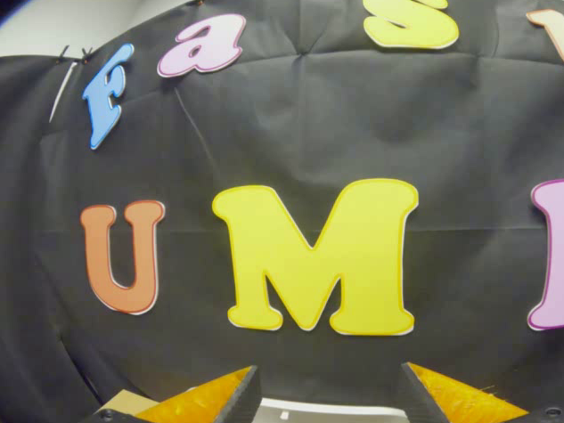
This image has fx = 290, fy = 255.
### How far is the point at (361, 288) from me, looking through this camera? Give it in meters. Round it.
0.43 meters

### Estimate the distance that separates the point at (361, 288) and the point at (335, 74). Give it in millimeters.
440 millimeters

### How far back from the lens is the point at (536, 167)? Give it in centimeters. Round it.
33 centimeters

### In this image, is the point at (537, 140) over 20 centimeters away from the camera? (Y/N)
Y

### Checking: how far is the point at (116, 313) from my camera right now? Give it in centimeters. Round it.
60 centimeters

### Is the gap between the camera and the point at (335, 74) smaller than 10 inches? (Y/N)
N

